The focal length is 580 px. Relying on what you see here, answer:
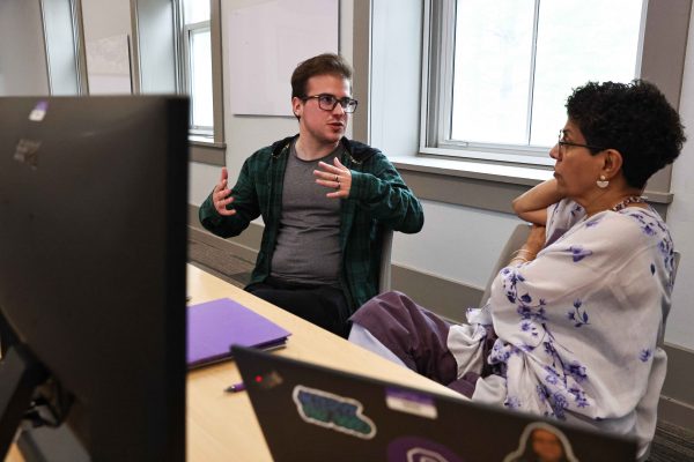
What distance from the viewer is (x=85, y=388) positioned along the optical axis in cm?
49

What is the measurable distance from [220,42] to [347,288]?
9.67 ft

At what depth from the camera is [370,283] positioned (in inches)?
71.6

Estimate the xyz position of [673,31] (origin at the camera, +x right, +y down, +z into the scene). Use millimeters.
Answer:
(1038, -634, 1840)

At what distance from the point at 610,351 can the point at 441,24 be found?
221 centimetres

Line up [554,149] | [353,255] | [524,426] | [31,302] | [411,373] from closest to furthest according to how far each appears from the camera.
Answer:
1. [524,426]
2. [31,302]
3. [411,373]
4. [554,149]
5. [353,255]

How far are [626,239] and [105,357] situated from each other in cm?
99

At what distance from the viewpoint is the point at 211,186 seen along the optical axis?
15.2 ft

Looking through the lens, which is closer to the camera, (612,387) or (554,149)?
(612,387)

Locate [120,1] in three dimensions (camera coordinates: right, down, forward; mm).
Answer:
(-2054, -2085, 5262)

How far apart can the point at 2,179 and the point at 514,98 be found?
8.28 feet

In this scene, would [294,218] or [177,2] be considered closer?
[294,218]

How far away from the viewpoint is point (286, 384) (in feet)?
1.60

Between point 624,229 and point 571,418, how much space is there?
382 millimetres

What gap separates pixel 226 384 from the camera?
0.96 metres

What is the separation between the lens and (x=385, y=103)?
9.79 ft

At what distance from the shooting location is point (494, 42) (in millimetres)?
2771

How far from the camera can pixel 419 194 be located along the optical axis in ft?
9.25

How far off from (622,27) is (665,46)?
47cm

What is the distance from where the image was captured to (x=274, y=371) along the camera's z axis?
1.61 feet

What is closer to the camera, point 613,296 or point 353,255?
point 613,296

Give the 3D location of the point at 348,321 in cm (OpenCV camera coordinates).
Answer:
(0, 22, 138)

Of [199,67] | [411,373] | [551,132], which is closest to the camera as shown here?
[411,373]
